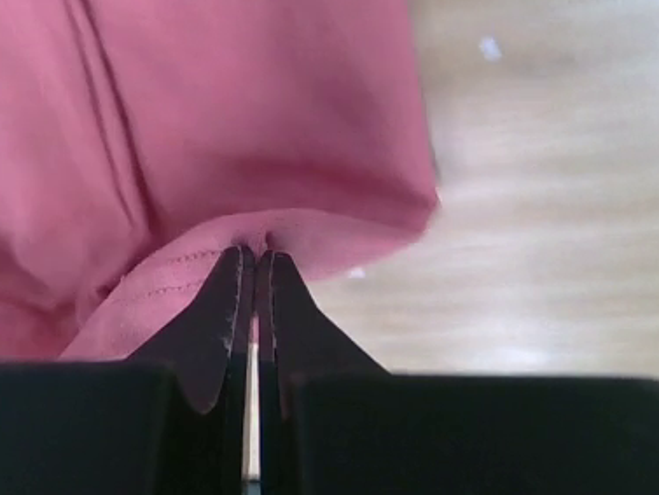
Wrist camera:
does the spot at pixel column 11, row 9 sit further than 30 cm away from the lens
No.
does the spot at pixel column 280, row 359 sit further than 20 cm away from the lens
No.
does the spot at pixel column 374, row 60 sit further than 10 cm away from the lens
Yes.
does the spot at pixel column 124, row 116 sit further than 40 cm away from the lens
No.
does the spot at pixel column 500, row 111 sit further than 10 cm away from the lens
Yes.
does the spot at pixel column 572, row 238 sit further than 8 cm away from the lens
Yes.
